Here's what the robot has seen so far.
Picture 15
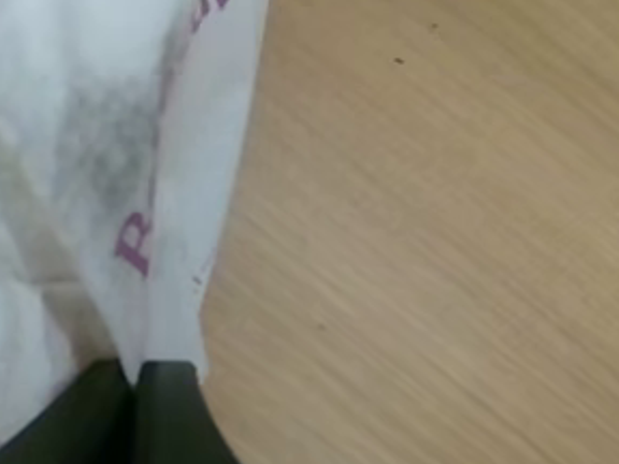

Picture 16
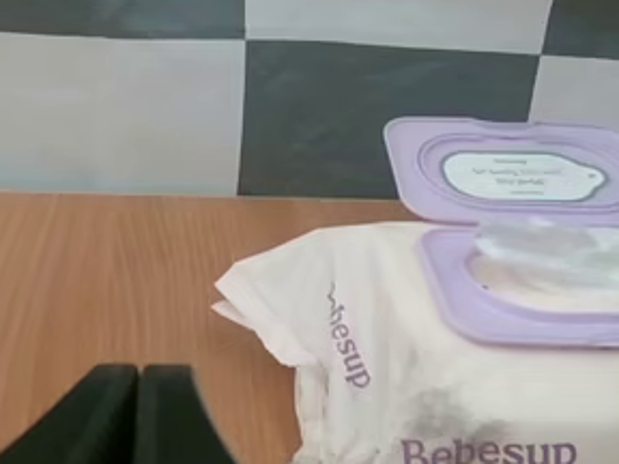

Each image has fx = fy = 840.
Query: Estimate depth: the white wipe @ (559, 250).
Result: It's roughly 11.2 inches from the lens.
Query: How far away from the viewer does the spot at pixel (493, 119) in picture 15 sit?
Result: 8.0 inches.
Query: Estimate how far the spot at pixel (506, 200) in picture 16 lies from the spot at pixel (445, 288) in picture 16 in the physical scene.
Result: Around 3.2 inches.
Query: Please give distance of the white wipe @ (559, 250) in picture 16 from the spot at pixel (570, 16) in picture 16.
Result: approx 7.4 inches
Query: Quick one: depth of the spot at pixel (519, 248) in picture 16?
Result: It's 11.1 inches away.
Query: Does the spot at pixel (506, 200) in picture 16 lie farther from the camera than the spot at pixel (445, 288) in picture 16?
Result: yes
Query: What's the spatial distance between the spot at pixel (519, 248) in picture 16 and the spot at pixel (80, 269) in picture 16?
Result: That's roughly 8.2 inches.
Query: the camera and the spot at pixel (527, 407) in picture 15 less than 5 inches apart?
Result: no
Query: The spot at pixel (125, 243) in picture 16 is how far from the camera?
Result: That's 16.3 inches.
